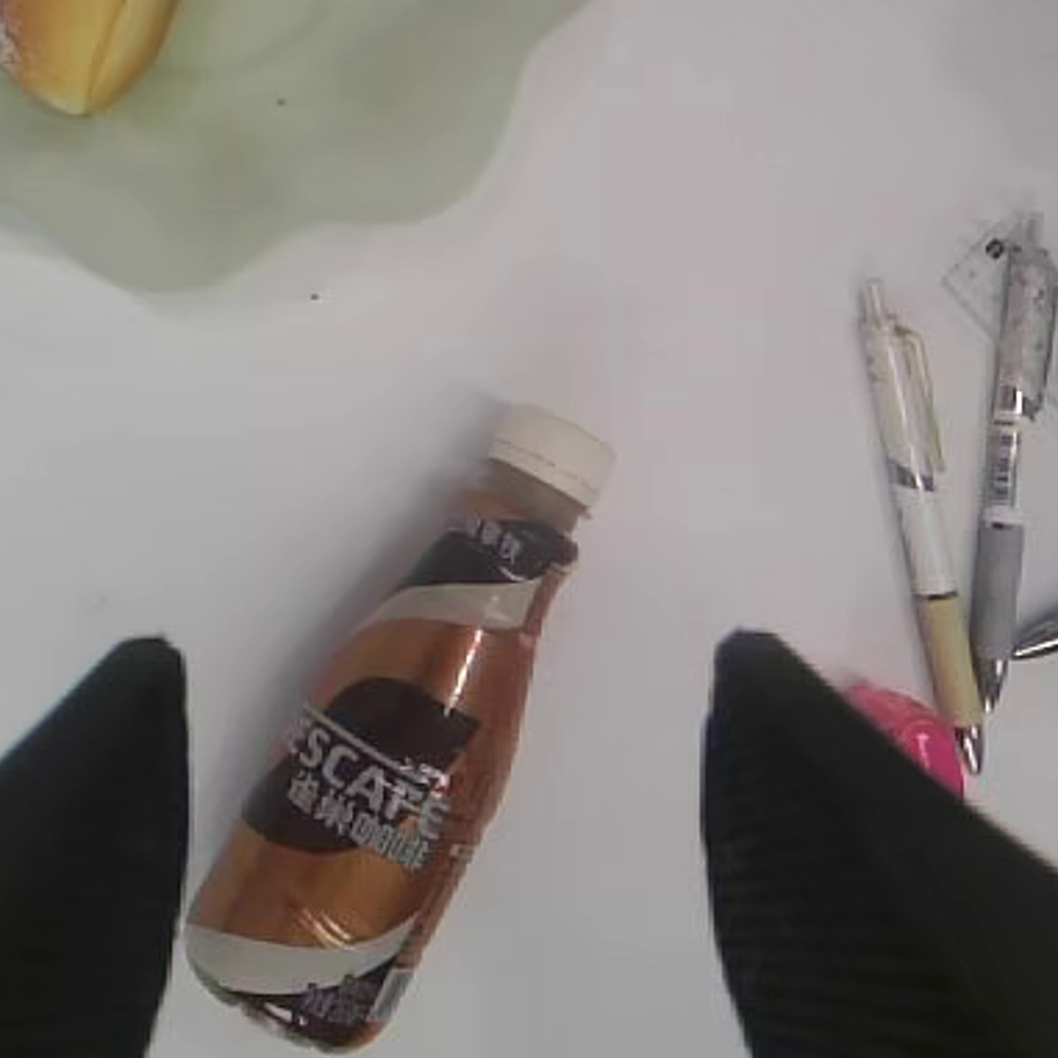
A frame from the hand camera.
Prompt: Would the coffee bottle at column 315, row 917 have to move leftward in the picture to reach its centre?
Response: No

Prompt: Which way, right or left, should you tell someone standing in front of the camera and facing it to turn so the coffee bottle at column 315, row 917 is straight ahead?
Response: Right

